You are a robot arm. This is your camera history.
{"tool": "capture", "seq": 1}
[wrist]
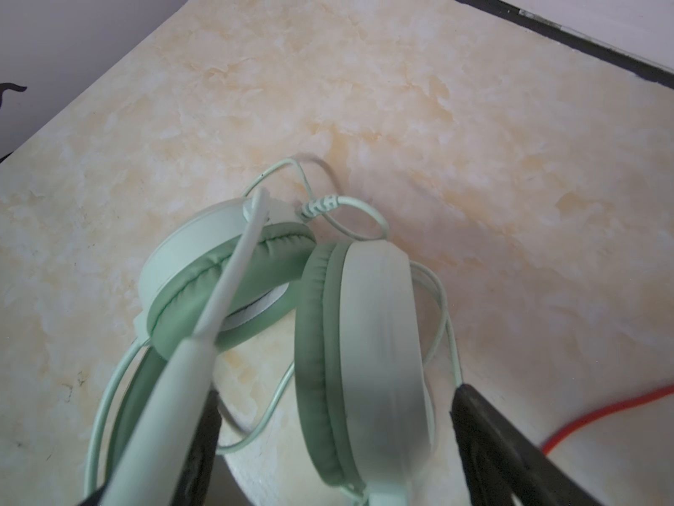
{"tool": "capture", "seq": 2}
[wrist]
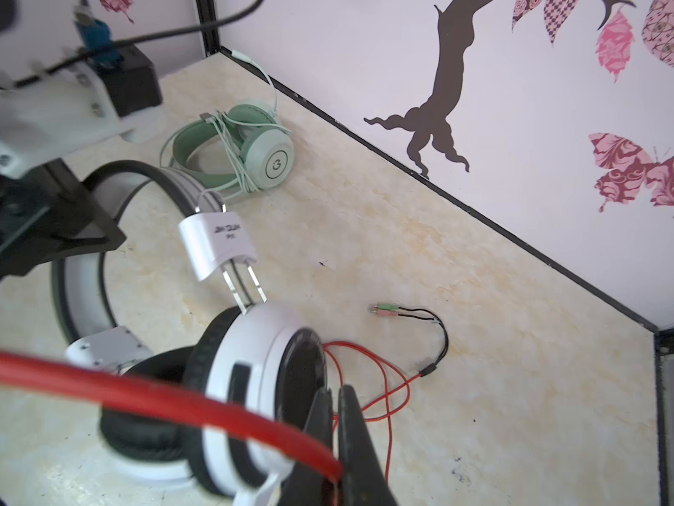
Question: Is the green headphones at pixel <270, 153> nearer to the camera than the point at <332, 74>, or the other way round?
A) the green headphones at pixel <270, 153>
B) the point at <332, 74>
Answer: A

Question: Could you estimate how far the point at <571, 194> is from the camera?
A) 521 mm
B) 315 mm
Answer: A

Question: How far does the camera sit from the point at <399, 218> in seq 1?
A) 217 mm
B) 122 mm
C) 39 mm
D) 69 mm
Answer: A

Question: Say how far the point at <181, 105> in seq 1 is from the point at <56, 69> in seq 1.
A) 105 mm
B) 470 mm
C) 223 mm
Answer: C

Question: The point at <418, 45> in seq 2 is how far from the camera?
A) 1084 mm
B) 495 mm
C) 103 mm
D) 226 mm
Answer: B

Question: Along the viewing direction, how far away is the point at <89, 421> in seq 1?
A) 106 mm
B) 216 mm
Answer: B

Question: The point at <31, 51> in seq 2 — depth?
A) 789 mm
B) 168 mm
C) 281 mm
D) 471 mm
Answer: D

